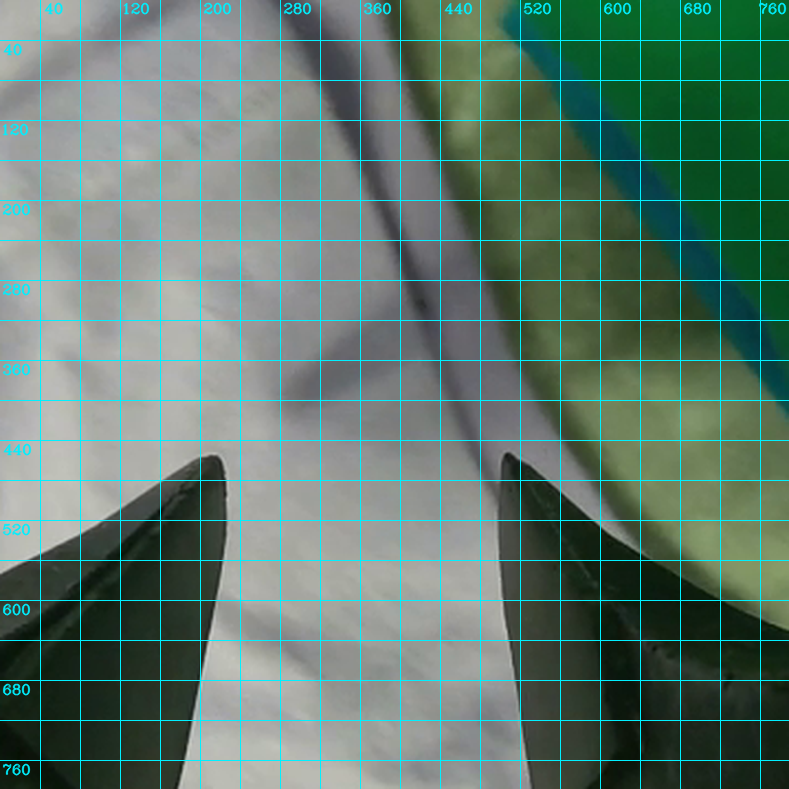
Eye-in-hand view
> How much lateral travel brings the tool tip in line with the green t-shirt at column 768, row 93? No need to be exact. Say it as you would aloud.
Right four centimetres
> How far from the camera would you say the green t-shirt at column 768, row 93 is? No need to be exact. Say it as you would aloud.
Nine centimetres
